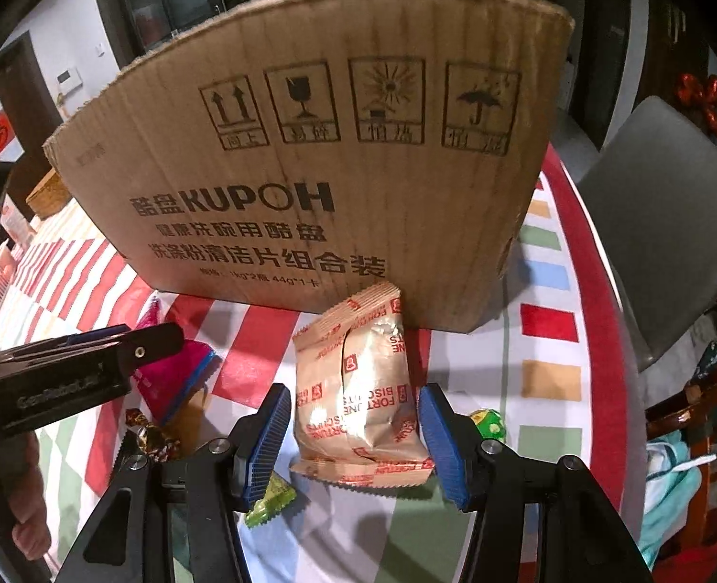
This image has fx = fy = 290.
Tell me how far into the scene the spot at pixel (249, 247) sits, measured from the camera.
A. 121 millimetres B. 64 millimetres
A
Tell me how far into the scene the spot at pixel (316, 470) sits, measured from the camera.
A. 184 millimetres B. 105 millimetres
B
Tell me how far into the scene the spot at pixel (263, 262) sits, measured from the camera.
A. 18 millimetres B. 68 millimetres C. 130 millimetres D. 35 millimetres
C
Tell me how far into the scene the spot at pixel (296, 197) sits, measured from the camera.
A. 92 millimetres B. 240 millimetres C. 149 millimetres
A
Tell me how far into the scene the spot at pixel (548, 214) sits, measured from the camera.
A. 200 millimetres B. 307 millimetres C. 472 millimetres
A
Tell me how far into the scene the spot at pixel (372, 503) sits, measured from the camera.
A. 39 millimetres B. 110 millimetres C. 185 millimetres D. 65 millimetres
B
